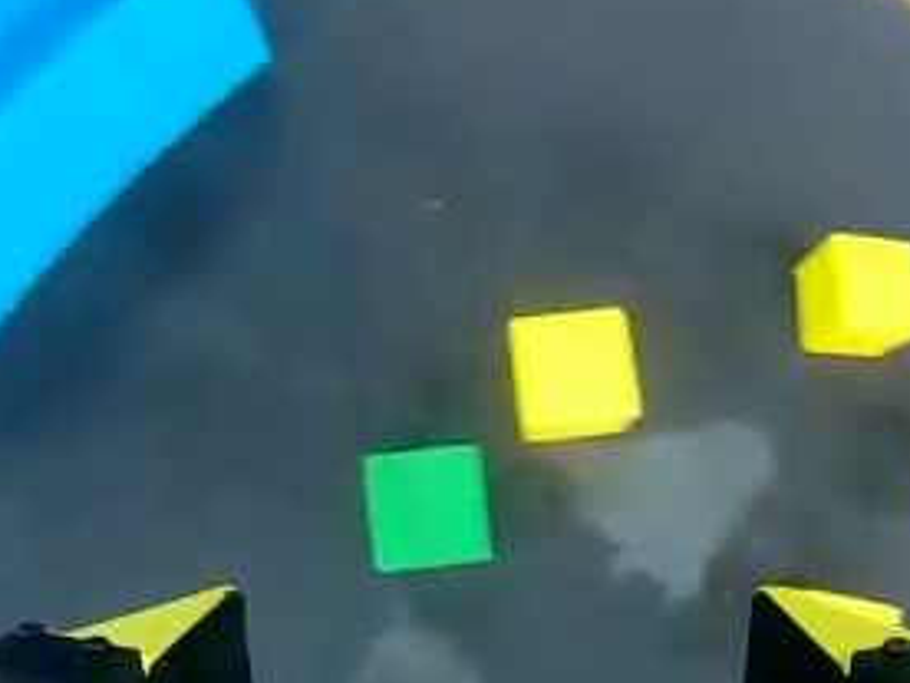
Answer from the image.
- For a two-finger grasp, how wide is the yellow cube @ (578, 381)?
- Around 3 centimeters.
- How wide does the hand have to open to take the green cube @ (423, 496)?
- Around 3 centimeters.
